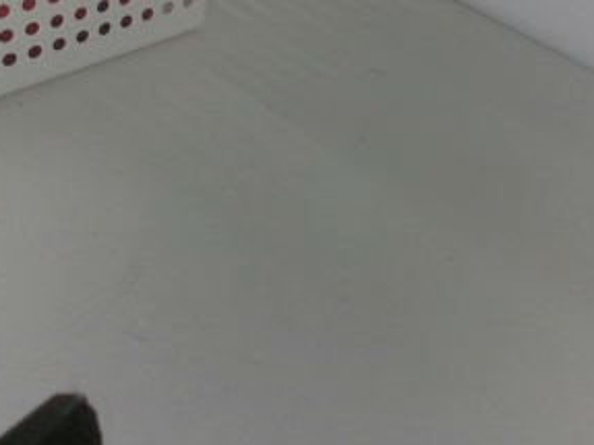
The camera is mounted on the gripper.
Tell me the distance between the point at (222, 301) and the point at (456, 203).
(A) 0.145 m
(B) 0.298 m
A
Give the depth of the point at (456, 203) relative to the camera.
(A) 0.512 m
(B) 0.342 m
A
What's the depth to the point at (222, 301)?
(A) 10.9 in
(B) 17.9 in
B
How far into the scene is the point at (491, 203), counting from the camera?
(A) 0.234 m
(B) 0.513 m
B
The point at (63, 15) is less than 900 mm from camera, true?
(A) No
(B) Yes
B
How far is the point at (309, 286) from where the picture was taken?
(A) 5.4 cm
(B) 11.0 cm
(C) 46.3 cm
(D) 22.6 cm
C
